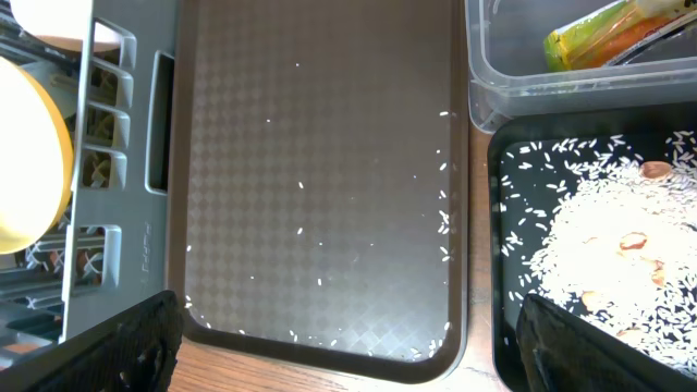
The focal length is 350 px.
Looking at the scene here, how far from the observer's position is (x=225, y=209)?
0.361m

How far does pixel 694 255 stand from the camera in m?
0.227

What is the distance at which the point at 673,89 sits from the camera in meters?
0.185

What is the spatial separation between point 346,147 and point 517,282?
0.176 metres

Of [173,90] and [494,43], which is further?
[173,90]

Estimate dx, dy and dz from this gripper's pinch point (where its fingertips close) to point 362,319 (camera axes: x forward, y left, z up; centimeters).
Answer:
(20.9, -1.5, -7.3)

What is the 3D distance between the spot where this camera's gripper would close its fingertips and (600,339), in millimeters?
57

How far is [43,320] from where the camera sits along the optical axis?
40.8cm

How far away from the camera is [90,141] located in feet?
1.030

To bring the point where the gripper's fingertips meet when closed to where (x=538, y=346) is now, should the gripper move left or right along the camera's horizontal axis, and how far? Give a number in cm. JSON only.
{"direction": "right", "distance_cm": 4.6}

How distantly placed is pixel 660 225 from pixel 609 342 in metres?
0.229

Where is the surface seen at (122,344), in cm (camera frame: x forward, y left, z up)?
(7.1, 4.5, -3.0)

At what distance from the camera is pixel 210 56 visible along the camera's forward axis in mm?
378

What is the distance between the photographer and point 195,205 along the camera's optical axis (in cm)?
37.5

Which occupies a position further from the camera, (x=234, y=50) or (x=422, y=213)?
(x=234, y=50)

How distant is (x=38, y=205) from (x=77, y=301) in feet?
0.308

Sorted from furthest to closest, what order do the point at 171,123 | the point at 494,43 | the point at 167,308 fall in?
1. the point at 171,123
2. the point at 494,43
3. the point at 167,308

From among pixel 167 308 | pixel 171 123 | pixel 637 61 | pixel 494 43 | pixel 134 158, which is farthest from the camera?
pixel 171 123

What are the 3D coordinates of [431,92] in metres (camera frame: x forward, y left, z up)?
(0.294, -0.072, 0.085)

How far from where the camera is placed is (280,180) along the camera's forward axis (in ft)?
1.117

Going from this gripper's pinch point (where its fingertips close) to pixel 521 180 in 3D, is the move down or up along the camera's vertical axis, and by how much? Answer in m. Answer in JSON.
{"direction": "up", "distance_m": 0.046}

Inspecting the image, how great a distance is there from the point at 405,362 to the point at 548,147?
202 mm

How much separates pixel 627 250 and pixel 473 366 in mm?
137

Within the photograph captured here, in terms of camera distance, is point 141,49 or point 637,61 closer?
point 637,61

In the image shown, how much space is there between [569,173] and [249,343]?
1.022 ft

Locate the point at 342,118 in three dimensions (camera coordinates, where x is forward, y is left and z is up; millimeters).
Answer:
(321, 2, 69)

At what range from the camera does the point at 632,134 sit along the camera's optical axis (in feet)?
0.799
